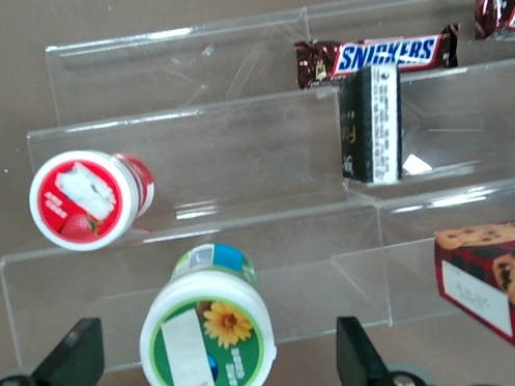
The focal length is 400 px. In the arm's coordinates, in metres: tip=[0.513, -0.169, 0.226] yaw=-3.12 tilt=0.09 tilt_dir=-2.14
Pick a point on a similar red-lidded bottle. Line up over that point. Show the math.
Similar red-lidded bottle: pixel (85, 199)
Spot straight below the gripper: (221, 318)
Error right in the image ≈ -0.072 m
Error up in the image ≈ 0.044 m
Image right, in the arm's axes = (cos(yaw), sin(yaw)) = (cos(-3.12), sin(-3.12)) = (-1.000, -0.022)
Image up, in the arm's axes = (-sin(yaw), cos(yaw)) = (0.022, -1.000)
Move = error right · image right + error up · image up = -0.072 · (-1.000, -0.022) + 0.044 · (0.022, -1.000) = (0.073, -0.042) m
Goal = tip + move = (0.513, -0.169) + (0.073, -0.042) = (0.586, -0.211) m
Length of the move = √(0.073² + (-0.042)²) = 0.084 m
Lined up before moving (within 0.02 m)? 0.084 ≥ 0.02, so no
